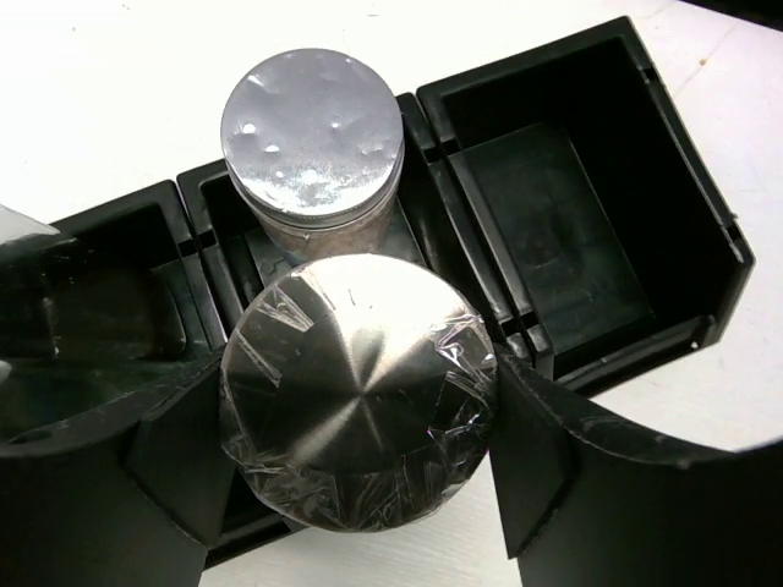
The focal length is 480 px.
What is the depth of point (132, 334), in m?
0.228
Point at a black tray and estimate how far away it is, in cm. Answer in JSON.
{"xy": [723, 239], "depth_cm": 22.8}
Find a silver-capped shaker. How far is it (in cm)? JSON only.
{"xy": [357, 413], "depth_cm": 11.0}
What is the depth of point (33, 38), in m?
0.310
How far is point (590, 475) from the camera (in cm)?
6.9
